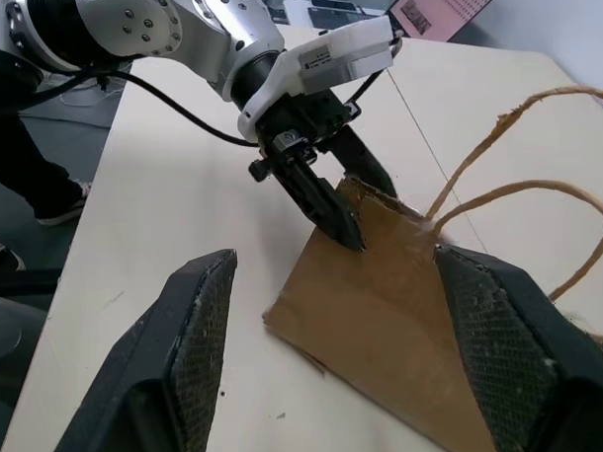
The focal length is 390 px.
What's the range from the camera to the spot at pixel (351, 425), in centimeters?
26.6 cm
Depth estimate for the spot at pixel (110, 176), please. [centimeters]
37.5 cm
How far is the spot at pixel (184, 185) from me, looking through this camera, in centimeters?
38.1 cm
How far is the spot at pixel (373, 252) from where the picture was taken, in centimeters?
23.9 cm
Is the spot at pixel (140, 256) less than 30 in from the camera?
Yes
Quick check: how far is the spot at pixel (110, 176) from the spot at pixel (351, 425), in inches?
12.1 in
